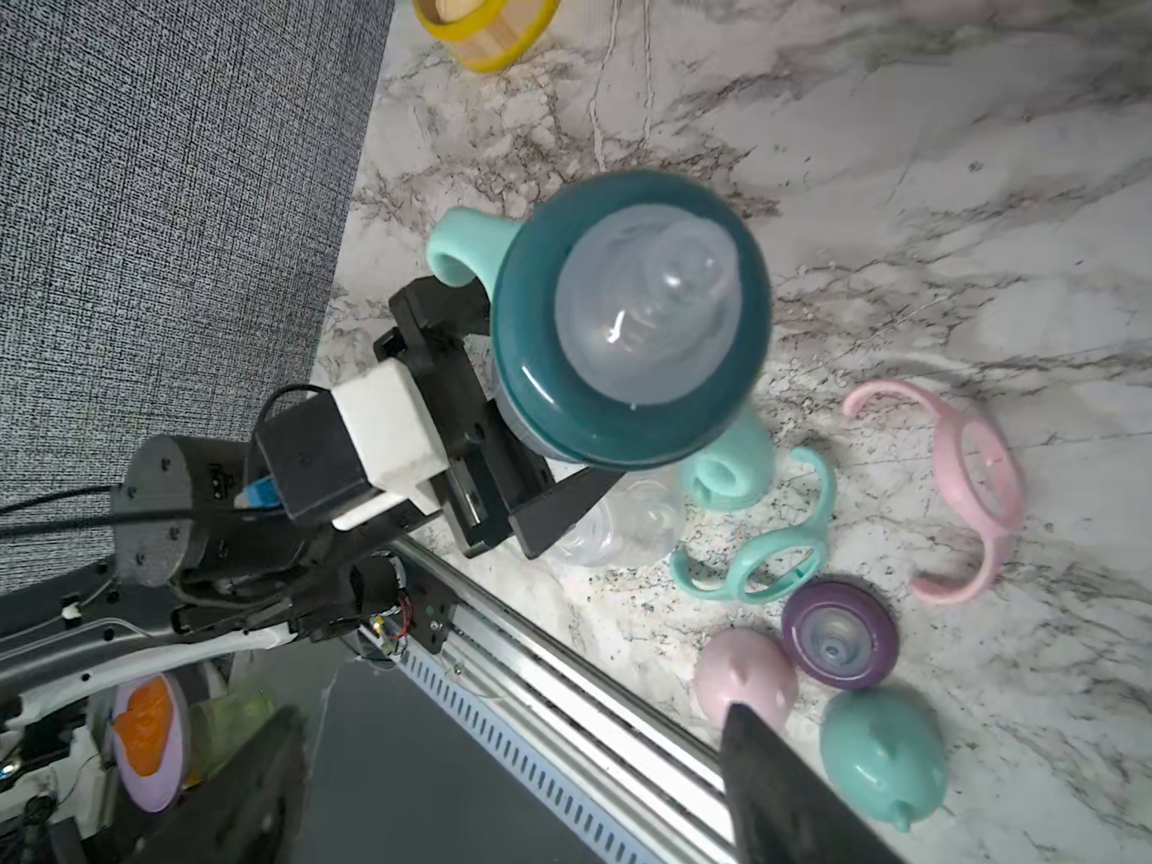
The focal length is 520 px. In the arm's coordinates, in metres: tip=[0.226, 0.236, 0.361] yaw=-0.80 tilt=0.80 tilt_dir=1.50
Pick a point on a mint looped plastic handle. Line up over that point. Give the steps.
Mint looped plastic handle: at (806, 535)
Where the gripper would land: (784, 562)
Error right in the image ≈ 0.020 m
Error up in the image ≈ 0.022 m
Image right, in the arm's axes = (cos(yaw), sin(yaw)) = (cos(-0.80), sin(-0.80)) = (0.697, -0.717)
Image up, in the arm's axes = (-sin(yaw), cos(yaw)) = (0.717, 0.697)
Move = error right × image right + error up × image up = 0.020 × (0.697, -0.717) + 0.022 × (0.717, 0.697) = (0.030, 0.001) m
New position = tip + move = (0.226, 0.236) + (0.030, 0.001) = (0.256, 0.237) m
Distance to move = √(0.030² + 0.001²) = 0.030 m
Lined up already (within 0.02 m)? 0.030 ≥ 0.02, so no
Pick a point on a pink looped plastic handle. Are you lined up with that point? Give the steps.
Pink looped plastic handle: at (995, 525)
Where the gripper would land: (784, 562)
Error right in the image ≈ 0.111 m
Error up in the image ≈ 0.030 m
Image right, in the arm's axes = (cos(yaw), sin(yaw)) = (cos(-0.80), sin(-0.80)) = (0.697, -0.717)
Image up, in the arm's axes = (-sin(yaw), cos(yaw)) = (0.717, 0.697)
Move = error right × image right + error up × image up = 0.111 × (0.697, -0.717) + 0.030 × (0.717, 0.697) = (0.099, -0.059) m
New position = tip + move = (0.226, 0.236) + (0.099, -0.059) = (0.325, 0.177) m
Distance to move = √(0.099² + (-0.059)²) = 0.115 m
Lined up (within 0.02 m)? 0.115 ≥ 0.02, so no
